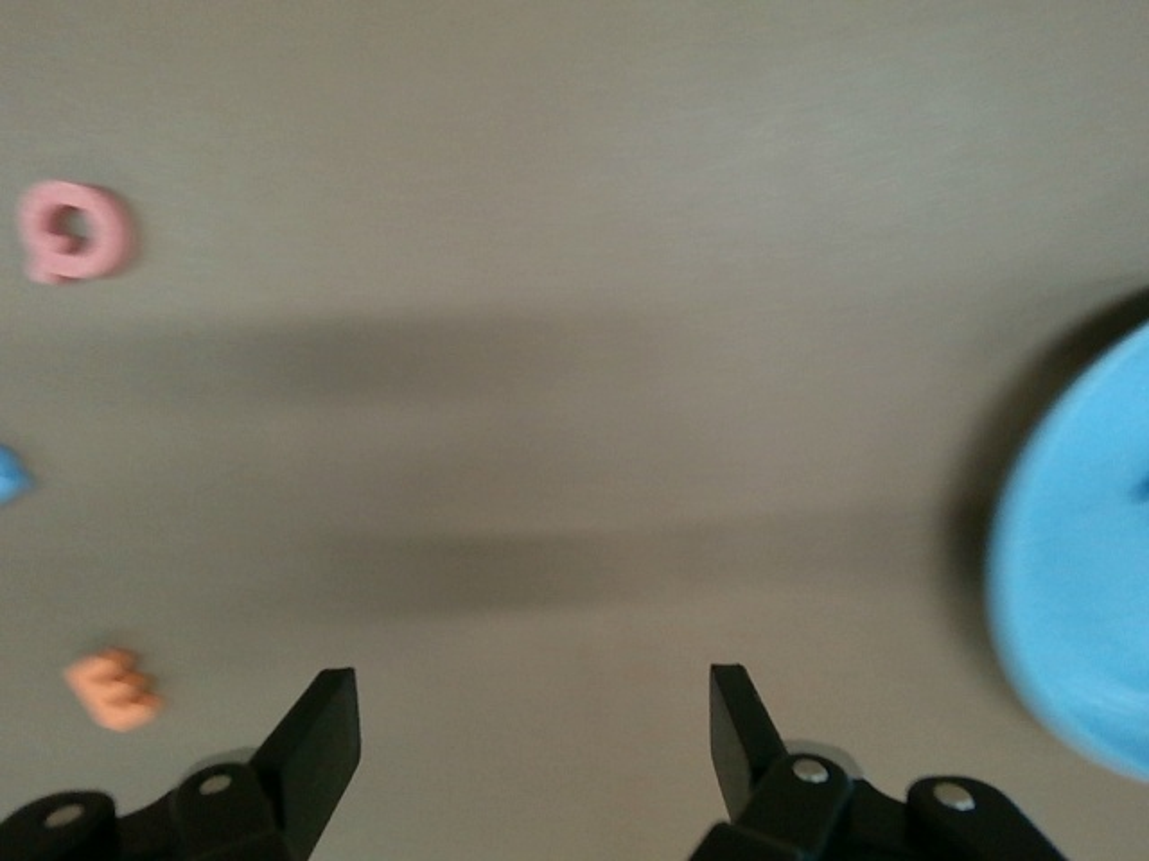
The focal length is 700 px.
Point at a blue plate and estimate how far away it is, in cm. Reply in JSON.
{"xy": [1067, 596], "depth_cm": 26.7}
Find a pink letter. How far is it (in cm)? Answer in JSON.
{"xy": [61, 259], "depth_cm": 24.2}
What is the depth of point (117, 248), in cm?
24.2
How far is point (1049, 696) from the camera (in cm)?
25.8
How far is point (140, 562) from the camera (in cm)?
27.8
